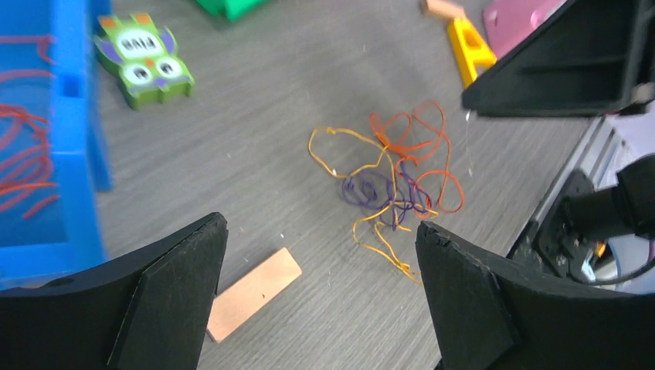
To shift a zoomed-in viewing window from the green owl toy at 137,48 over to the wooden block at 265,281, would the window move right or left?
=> Right.
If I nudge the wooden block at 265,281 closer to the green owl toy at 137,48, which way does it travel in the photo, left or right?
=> Left.
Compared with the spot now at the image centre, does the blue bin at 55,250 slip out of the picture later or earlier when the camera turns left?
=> Later.
